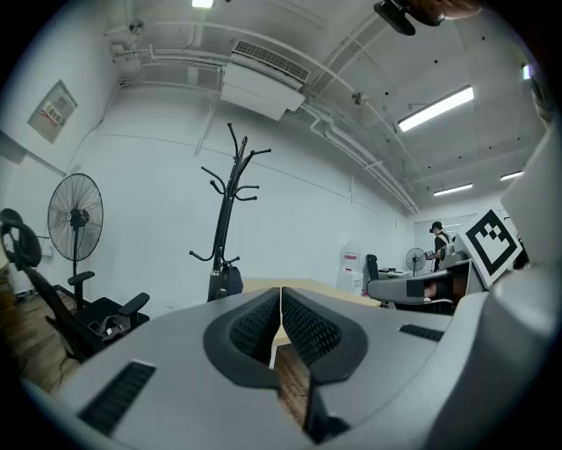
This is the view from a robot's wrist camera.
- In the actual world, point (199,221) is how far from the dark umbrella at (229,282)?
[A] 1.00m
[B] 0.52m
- A
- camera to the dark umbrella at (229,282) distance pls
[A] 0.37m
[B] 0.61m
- B
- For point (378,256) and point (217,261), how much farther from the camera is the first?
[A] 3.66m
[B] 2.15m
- B
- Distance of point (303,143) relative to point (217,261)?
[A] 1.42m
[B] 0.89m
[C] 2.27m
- C
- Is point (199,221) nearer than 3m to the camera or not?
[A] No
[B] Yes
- B
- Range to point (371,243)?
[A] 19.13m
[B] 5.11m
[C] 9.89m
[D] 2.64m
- D
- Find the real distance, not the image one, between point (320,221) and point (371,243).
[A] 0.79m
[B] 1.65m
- B
